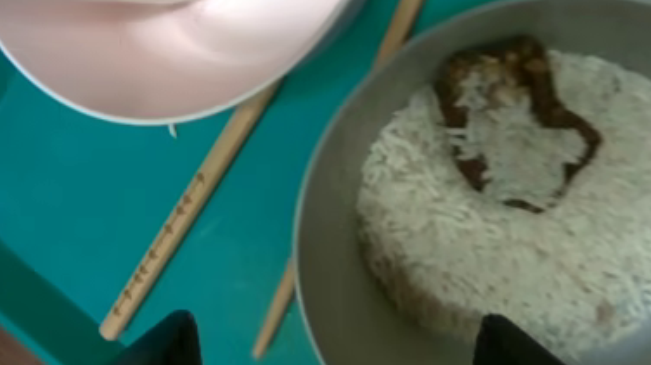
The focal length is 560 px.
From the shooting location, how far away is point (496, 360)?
8.5 cm

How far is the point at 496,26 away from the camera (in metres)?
0.126

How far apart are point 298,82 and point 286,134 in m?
0.017

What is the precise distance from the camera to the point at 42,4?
15.0cm

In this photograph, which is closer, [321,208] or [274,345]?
[321,208]

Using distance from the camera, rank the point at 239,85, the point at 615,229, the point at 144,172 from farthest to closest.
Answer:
the point at 144,172 → the point at 615,229 → the point at 239,85

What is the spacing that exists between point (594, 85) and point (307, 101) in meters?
0.083

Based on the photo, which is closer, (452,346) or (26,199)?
(452,346)

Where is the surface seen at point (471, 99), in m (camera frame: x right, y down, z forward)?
(0.037, -0.021, 0.140)

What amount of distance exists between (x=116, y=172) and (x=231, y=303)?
6.1 centimetres

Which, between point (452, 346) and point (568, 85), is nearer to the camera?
point (568, 85)

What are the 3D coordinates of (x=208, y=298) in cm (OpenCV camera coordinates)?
(-4.0, 4.0, 19.9)

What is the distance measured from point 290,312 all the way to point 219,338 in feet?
0.095

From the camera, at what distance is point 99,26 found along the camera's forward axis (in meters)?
0.157

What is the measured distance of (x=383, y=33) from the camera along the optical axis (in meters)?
0.166

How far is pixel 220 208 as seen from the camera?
0.191m

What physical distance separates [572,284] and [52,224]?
0.177 metres

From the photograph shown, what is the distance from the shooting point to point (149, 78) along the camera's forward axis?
5.84 inches

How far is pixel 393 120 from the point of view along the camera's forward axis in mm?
155

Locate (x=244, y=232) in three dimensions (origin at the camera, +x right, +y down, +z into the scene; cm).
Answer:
(-2.7, 1.6, 19.1)

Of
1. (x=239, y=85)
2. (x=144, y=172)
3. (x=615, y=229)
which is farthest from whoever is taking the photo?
(x=144, y=172)

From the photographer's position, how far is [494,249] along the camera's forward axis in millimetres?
157

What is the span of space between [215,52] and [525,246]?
10.5 cm
